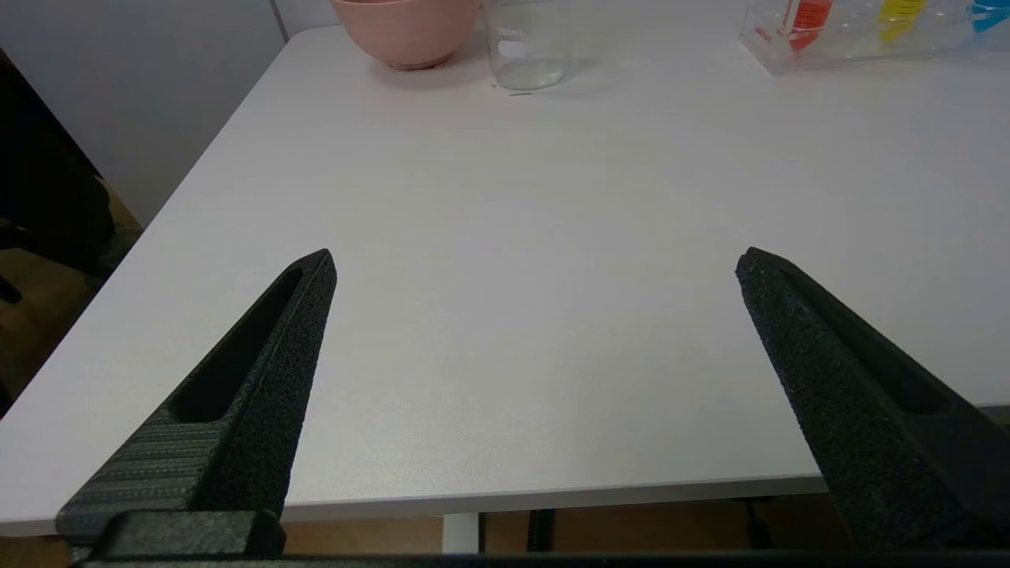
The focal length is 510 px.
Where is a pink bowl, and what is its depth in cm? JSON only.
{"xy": [408, 32], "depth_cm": 45.7}
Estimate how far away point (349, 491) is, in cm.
21.5
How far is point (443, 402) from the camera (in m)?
0.240
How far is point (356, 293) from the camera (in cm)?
29.6
